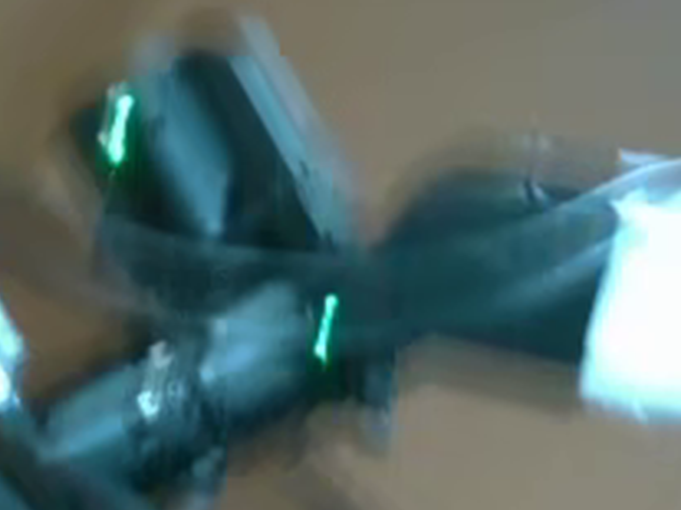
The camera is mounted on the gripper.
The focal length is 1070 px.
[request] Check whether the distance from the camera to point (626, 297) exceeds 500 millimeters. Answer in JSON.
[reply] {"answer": false}
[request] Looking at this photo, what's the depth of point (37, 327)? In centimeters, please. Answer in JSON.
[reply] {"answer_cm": 86.8}
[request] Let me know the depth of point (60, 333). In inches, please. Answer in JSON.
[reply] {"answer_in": 34.8}
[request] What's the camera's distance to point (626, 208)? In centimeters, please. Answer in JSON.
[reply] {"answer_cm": 30.7}
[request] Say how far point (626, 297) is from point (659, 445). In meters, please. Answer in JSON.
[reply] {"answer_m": 0.631}
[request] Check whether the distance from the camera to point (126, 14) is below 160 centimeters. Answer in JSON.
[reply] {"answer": true}
